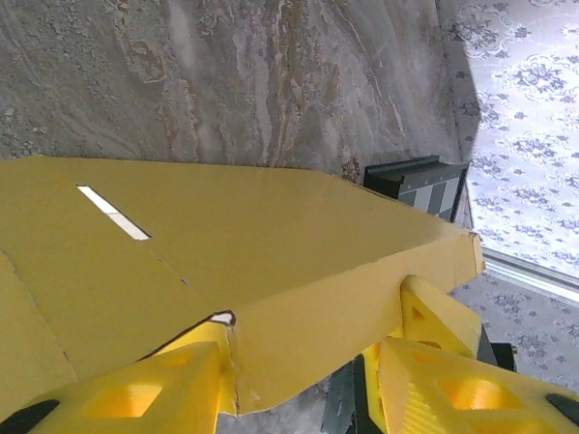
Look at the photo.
Estimate how far from the lens the surface at (47,54) is.
Answer:
Roughly 162 millimetres
Which of the surface at (157,120) and the surface at (246,234) is at the greater distance from the camera?
Answer:
The surface at (157,120)
How far does the surface at (242,314) lie from the point of view of this shot?
Answer:
Roughly 97 millimetres
